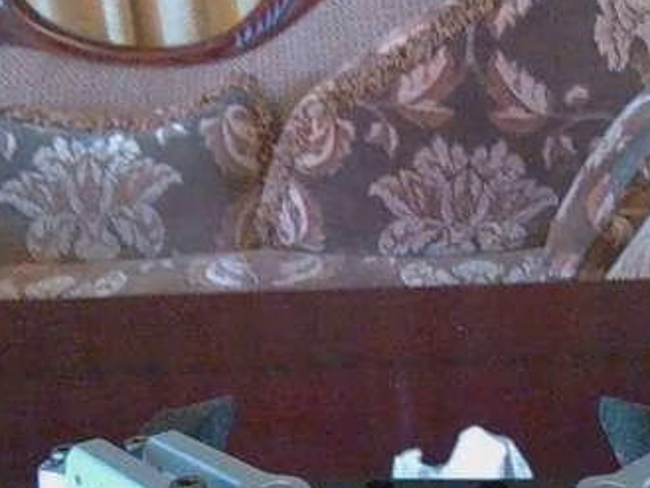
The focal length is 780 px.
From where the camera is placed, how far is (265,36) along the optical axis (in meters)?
1.535

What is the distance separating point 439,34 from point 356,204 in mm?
312

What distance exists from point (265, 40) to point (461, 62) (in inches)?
17.76

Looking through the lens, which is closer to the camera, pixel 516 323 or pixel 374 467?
pixel 374 467

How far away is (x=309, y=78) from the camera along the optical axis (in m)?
1.480

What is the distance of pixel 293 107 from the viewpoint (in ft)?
4.506

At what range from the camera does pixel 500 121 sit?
4.115ft

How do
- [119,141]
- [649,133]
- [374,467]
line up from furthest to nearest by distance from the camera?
[119,141]
[649,133]
[374,467]

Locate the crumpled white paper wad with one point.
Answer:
(461,455)

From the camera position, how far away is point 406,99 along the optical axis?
128.1cm

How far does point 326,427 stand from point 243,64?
1287mm

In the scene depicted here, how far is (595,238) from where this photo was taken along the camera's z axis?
3.233 feet

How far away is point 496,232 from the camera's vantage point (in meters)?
1.283

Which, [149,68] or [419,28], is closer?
[419,28]

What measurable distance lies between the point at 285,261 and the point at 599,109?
57.5 cm

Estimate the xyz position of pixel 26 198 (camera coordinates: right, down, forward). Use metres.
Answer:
(-0.517, -0.080, 1.385)

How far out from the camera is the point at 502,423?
1.032 ft

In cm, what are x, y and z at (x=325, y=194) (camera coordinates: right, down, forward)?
(0.3, -8.4, 131.1)
